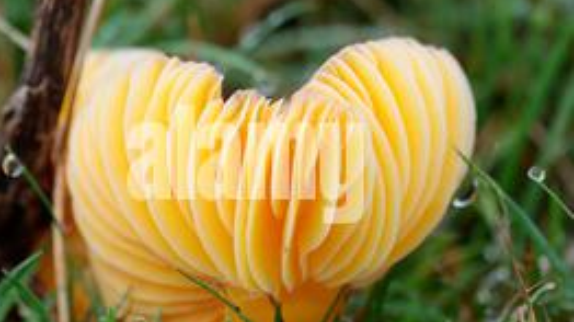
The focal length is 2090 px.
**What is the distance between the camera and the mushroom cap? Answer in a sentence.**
The camera is 0.217 meters from the mushroom cap.

